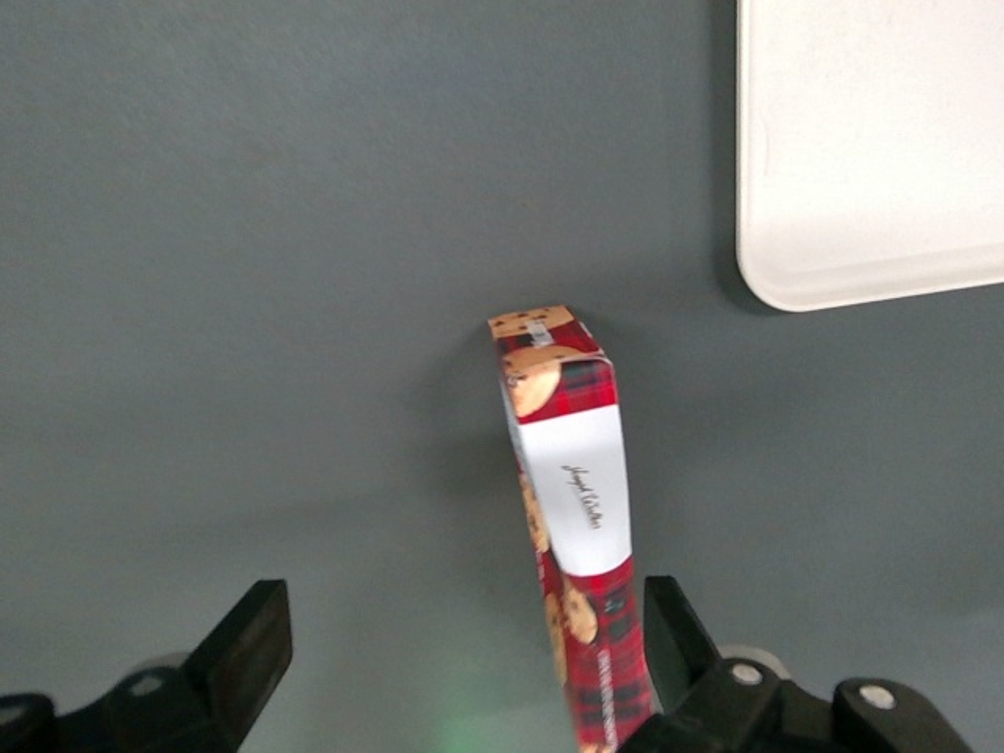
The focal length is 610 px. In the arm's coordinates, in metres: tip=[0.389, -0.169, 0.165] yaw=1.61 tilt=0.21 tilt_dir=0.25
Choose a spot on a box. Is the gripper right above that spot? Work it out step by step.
Box: pixel (574, 485)
Where the gripper would land: (466, 373)
Offset right in the image ≈ 0.041 m
Offset up in the image ≈ -0.014 m
Image right, in the arm's axes = (cos(yaw), sin(yaw)) = (cos(1.61), sin(1.61)) = (-0.039, 0.999)
Image up, in the arm's axes = (-sin(yaw), cos(yaw)) = (-0.999, -0.039)
Move = offset right × image right + offset up × image up = 0.041 × (-0.039, 0.999) + (-0.014) × (-0.999, -0.039) = (0.012, 0.042) m
New position = tip + move = (0.389, -0.169) + (0.012, 0.042) = (0.401, -0.127) m
Length of the move = √(0.012² + 0.042²) = 0.044 m
Lined up (within 0.02 m)? 0.044 ≥ 0.02, so no
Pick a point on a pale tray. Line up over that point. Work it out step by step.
Pale tray: pixel (873, 140)
Where the gripper would land: (466, 373)
Offset right in the image ≈ 0.193 m
Offset up in the image ≈ 0.111 m
Image right, in the arm's axes = (cos(yaw), sin(yaw)) = (cos(1.61), sin(1.61)) = (-0.039, 0.999)
Image up, in the arm's axes = (-sin(yaw), cos(yaw)) = (-0.999, -0.039)
Move = offset right × image right + offset up × image up = 0.193 × (-0.039, 0.999) + 0.111 × (-0.999, -0.039) = (-0.118, 0.188) m
New position = tip + move = (0.389, -0.169) + (-0.118, 0.188) = (0.271, 0.019) m
Length of the move = √((-0.118)² + 0.188²) = 0.222 m
Lined up to begin with (within 0.02 m)? 0.222 ≥ 0.02, so no
